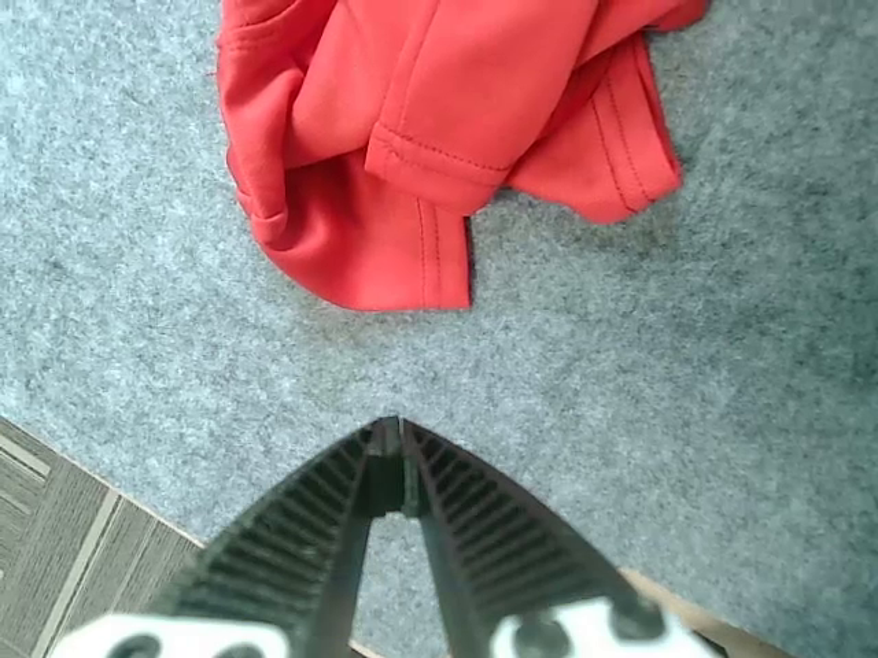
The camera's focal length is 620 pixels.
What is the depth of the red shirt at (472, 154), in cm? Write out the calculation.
True span ~ 14.5 cm
Endpoints: (229, 154), (672, 154)
Apparent span = 672 - 229 = 443 px
Distance from the camera = focal length * true span / apparent span = 620 * 14.5 / 443 = 20.3 cm
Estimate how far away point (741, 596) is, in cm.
22.6
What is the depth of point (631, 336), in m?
0.231
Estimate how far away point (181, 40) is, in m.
0.253
